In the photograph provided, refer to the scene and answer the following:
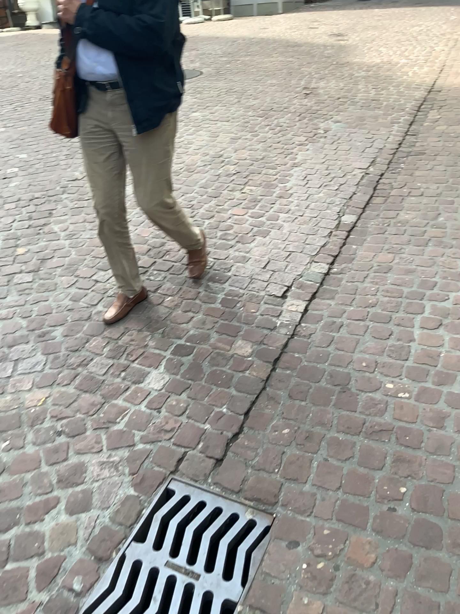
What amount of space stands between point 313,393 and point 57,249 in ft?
5.94

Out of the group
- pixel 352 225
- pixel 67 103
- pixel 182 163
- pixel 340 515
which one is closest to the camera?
pixel 340 515

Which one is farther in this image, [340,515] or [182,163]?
[182,163]

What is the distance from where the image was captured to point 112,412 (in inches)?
74.7

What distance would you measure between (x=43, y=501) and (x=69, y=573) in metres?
0.27

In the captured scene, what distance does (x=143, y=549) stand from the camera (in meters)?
1.48

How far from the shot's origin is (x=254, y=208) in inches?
127

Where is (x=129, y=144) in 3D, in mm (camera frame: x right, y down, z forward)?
(-404, -634, 2068)

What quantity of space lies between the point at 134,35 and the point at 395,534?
1.84 meters

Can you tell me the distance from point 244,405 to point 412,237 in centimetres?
149

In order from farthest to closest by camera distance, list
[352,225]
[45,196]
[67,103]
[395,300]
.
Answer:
[45,196] > [352,225] > [395,300] > [67,103]

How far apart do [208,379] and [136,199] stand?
0.84 meters

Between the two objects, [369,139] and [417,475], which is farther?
[369,139]

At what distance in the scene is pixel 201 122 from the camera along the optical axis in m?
4.82

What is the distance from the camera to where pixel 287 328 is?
7.36ft

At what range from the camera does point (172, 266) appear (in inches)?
107

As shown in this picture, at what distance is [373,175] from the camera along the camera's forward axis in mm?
3557

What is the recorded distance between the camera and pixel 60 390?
2000 millimetres

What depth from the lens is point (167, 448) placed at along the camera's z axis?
69.1 inches

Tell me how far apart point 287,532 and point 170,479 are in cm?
42

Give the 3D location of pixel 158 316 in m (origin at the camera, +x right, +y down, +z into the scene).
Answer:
(-0.33, 0.08, 2.36)

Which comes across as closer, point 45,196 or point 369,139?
point 45,196

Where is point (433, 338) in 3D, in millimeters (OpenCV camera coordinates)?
(822, 152, 2045)
